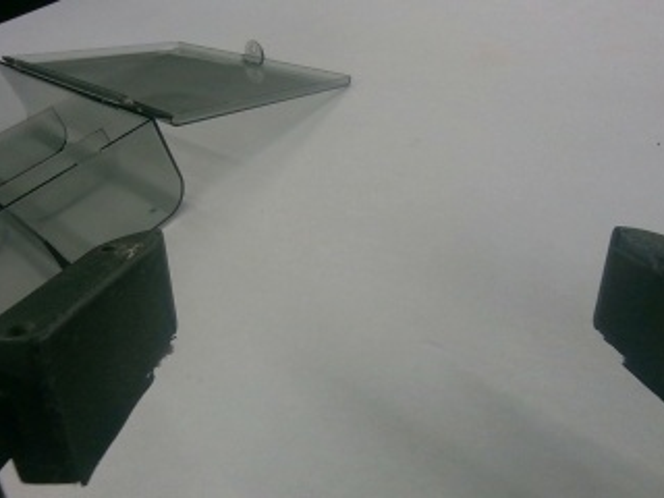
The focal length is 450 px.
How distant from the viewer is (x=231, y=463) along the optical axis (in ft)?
0.41

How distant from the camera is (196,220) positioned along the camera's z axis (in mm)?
207

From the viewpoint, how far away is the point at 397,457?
119 mm

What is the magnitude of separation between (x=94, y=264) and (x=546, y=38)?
0.30 m

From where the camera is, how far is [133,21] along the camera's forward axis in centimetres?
45.1

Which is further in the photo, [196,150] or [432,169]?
[196,150]

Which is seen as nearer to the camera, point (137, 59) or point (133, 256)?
point (133, 256)

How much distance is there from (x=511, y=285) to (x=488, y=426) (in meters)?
0.05

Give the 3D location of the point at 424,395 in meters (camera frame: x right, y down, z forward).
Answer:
(0.027, 0.042, 0.129)

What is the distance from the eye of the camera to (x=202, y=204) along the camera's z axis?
0.21m

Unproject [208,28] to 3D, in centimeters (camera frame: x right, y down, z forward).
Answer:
(-10.8, -19.5, 40.0)

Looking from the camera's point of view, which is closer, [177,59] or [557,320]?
[557,320]

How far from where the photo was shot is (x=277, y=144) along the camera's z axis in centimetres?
24.2

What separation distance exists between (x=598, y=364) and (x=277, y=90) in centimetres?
22.9

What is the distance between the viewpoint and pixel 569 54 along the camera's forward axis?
0.836 ft

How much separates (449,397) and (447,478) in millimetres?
22

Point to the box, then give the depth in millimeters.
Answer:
[69, 187], 245 millimeters

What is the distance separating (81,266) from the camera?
7.7cm
